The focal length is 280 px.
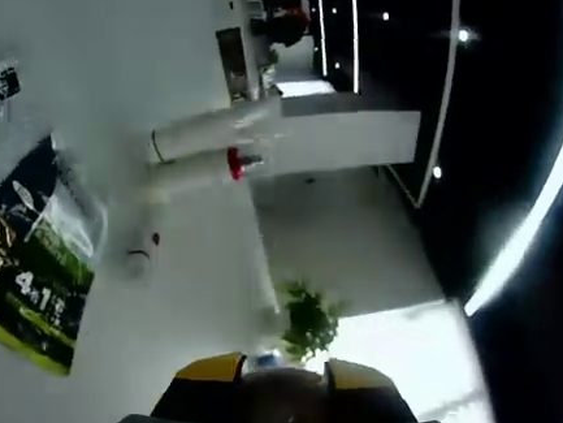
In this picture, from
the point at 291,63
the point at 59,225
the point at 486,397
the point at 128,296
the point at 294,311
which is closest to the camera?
the point at 59,225

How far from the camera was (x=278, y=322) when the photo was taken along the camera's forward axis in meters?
1.126

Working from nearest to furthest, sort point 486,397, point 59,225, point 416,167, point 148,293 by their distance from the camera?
1. point 59,225
2. point 148,293
3. point 486,397
4. point 416,167

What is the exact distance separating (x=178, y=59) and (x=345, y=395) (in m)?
0.591

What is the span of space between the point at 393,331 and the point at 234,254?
2.164 m

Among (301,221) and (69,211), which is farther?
(301,221)

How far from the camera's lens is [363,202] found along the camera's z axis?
3349 mm

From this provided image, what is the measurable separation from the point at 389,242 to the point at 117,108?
3054 millimetres

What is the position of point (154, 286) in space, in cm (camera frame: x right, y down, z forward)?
(-16.1, 9.2, 31.0)

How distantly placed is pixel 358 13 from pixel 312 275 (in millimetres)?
4060

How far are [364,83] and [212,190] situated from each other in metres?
3.995

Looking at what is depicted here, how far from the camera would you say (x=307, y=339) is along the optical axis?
112.4 cm

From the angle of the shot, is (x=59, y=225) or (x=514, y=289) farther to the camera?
(x=514, y=289)

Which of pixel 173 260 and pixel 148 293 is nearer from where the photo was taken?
pixel 148 293

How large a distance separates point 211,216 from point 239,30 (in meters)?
2.029

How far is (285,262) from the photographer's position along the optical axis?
2883 mm

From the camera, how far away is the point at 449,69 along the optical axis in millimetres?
2008

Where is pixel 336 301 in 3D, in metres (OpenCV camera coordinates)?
(0.533, 0.872, 2.550)

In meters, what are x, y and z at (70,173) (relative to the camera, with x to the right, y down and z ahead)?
(-0.180, -0.036, 0.183)

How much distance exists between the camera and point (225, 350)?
1.780 ft

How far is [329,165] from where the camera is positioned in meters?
2.972

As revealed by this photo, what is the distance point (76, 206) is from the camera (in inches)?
7.36

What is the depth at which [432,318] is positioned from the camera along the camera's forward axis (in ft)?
7.563
